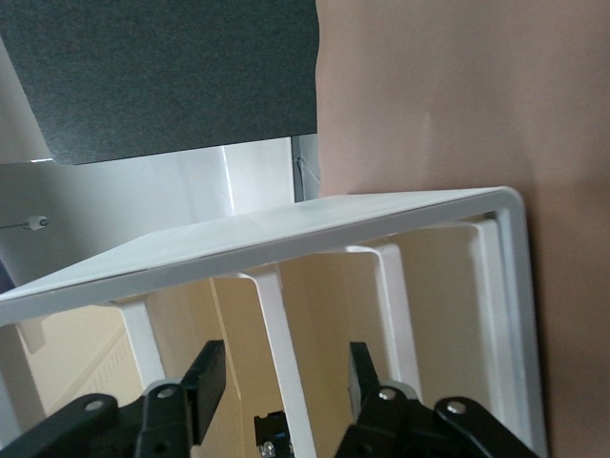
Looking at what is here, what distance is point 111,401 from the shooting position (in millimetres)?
111

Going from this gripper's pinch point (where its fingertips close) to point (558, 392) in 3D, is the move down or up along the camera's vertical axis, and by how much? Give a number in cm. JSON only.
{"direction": "down", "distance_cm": 3.6}

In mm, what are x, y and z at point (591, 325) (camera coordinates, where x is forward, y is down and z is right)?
(194, 49, 150)

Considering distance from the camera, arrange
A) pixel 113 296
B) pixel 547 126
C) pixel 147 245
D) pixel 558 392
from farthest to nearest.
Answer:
pixel 147 245, pixel 558 392, pixel 547 126, pixel 113 296

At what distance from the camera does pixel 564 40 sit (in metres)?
0.181

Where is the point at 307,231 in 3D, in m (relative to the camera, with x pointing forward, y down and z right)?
(0.190, -0.001, 0.000)

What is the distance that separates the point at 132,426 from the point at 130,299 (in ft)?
0.286

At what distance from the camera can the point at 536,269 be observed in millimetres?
224

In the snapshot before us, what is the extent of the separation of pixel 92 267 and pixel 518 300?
0.831ft

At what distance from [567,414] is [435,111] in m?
0.227

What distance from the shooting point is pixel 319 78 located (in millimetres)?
572

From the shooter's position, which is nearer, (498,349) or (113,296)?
(113,296)

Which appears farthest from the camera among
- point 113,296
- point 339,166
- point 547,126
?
point 339,166

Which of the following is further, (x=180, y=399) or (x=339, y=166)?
(x=339, y=166)

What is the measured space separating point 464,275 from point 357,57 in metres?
0.294

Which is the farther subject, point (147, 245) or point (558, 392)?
point (147, 245)

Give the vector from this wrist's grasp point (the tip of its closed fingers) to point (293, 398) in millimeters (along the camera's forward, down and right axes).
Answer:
(36, 27, 2)

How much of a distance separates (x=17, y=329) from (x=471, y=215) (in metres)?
0.245

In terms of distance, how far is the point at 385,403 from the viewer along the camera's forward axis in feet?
0.361

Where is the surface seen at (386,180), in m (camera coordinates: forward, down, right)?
(0.407, -0.057, 0.086)

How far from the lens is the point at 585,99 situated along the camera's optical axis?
0.577 feet

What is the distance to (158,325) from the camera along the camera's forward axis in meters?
0.195

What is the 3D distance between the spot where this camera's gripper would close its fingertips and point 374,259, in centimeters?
7.9

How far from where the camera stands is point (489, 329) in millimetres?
232

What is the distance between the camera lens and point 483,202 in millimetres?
208

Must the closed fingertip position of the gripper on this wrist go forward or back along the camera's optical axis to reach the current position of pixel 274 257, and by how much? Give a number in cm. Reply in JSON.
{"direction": "forward", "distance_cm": 1.9}

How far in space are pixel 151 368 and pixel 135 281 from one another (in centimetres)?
4.6
